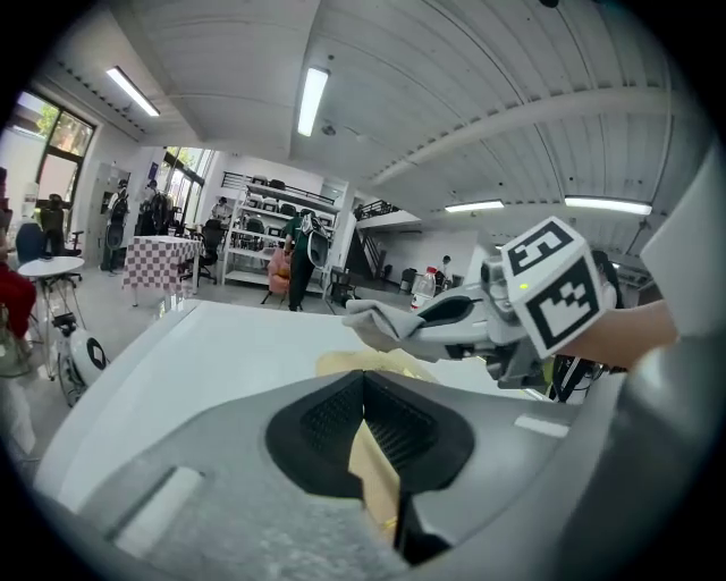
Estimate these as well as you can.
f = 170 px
Camera-to-spot at (x=214, y=270) range?
It's 2.75 m away.
Is the spot at (x=267, y=154) nearer to the camera than the spot at (x=239, y=319), or the other way round?
The spot at (x=239, y=319) is closer.
what is distance of the spot at (x=244, y=160) to the camera
3.74 m from the camera.
